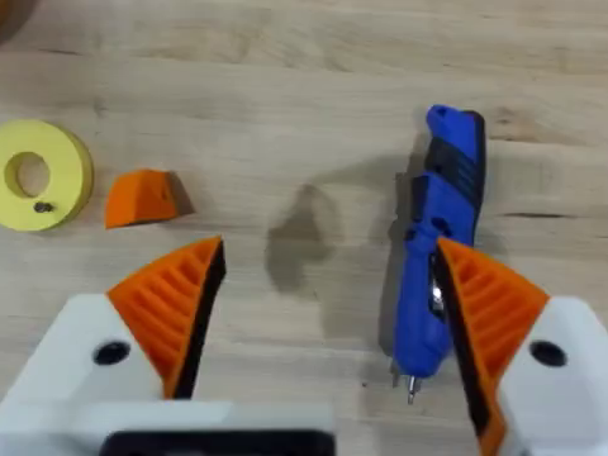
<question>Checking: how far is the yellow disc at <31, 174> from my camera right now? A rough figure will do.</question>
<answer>385mm</answer>
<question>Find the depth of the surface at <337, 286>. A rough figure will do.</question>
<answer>386mm</answer>
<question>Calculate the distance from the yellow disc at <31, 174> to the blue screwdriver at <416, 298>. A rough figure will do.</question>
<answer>324mm</answer>
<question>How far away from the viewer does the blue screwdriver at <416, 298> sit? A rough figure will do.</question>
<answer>344mm</answer>
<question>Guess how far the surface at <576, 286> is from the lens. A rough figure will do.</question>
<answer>379mm</answer>
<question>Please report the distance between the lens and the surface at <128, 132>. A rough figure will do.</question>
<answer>383mm</answer>
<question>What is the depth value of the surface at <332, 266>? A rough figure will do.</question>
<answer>385mm</answer>
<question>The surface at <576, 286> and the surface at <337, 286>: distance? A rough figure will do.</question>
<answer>199mm</answer>
